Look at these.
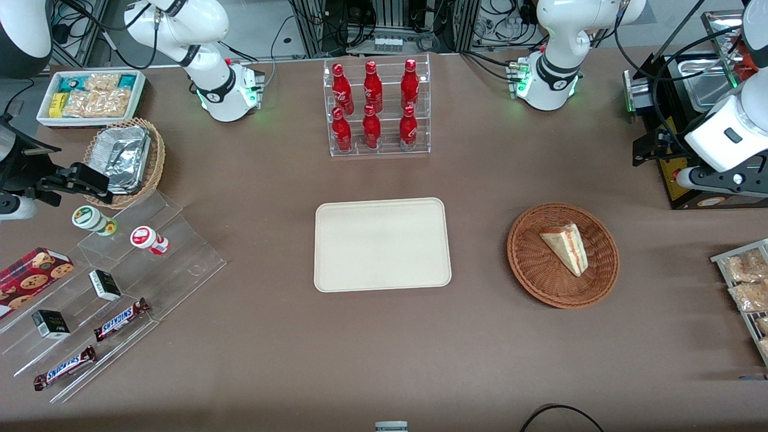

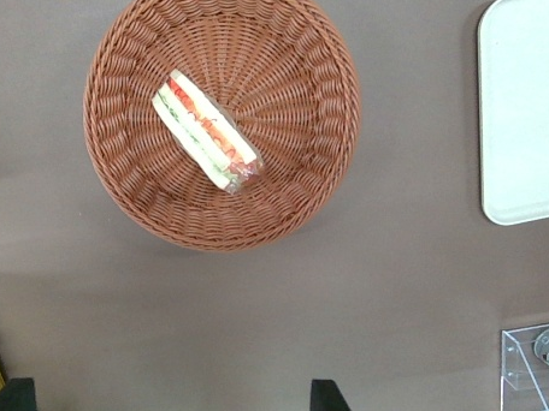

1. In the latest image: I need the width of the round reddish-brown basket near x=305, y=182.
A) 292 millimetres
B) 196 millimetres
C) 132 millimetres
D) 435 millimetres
A
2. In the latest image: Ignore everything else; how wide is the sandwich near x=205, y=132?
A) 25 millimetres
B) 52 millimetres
B
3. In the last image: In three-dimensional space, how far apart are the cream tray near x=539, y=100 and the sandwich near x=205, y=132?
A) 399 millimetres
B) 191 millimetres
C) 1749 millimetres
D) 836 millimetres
A
